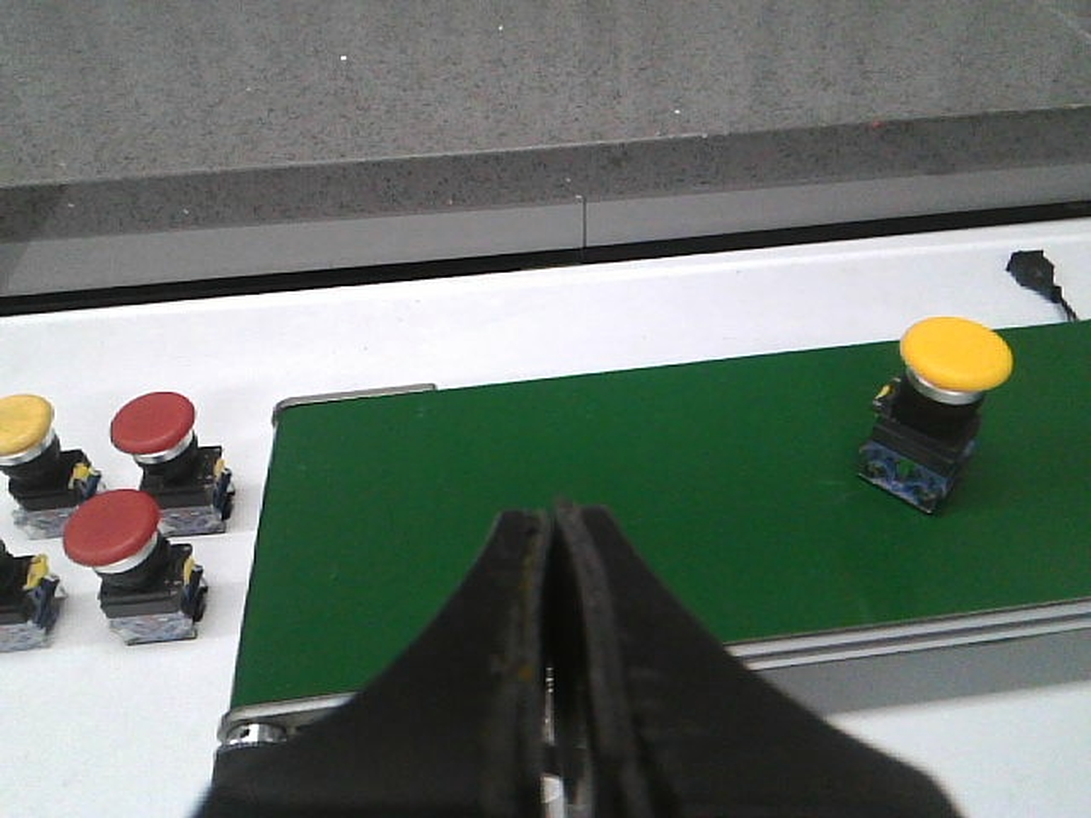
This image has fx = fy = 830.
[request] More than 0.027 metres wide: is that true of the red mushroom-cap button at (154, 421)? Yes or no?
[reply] Yes.
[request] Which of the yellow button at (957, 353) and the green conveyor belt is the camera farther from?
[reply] green conveyor belt
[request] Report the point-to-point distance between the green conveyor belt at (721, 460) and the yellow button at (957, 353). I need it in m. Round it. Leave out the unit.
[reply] 0.10
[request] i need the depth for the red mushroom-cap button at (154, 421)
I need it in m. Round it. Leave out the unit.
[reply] 0.39
